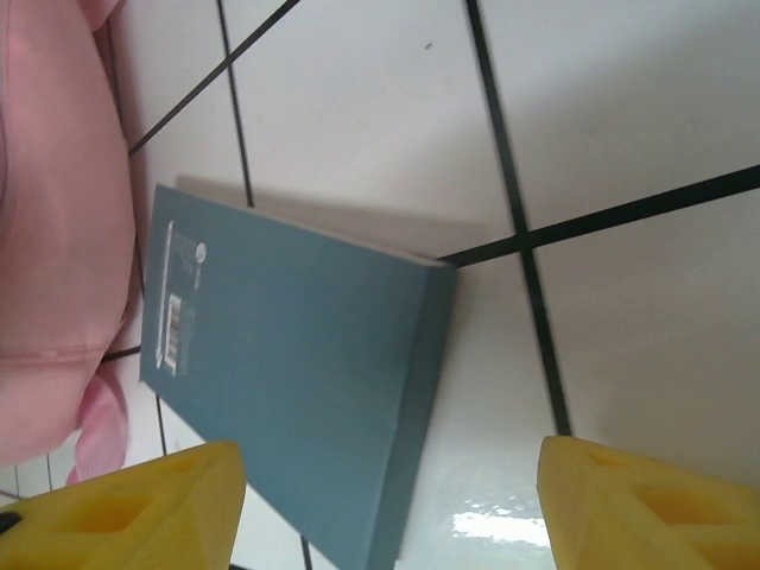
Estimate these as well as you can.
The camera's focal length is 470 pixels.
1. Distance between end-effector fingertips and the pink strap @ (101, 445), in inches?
About 9.4 in.
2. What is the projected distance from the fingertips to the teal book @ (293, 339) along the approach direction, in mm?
About 53 mm.
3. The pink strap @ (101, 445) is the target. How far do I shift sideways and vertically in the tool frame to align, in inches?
Left: 6.3 in, down: 4.9 in.
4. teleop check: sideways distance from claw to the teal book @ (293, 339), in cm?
Left: 2.8 cm.
